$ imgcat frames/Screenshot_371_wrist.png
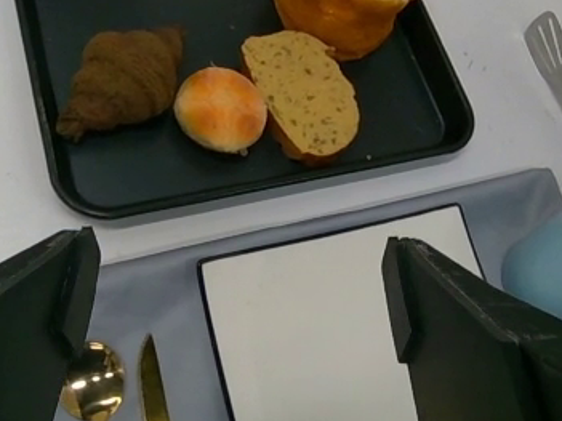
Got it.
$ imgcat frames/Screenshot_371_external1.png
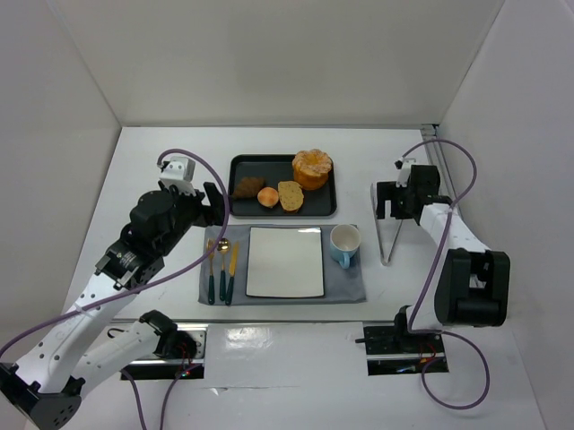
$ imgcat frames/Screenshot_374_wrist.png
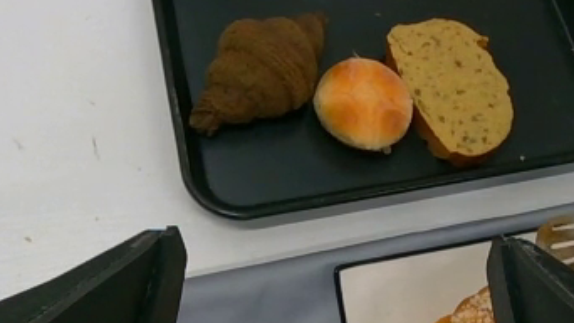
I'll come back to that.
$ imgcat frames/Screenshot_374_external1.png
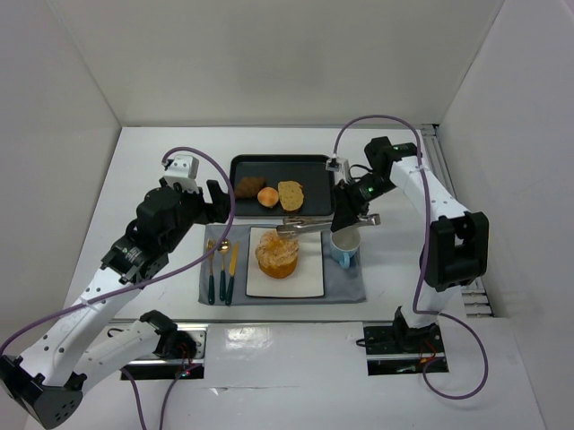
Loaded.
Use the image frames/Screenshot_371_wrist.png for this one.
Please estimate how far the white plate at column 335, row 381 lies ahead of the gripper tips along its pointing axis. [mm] approximately 78 millimeters
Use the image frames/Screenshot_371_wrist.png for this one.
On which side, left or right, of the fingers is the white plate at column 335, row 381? right
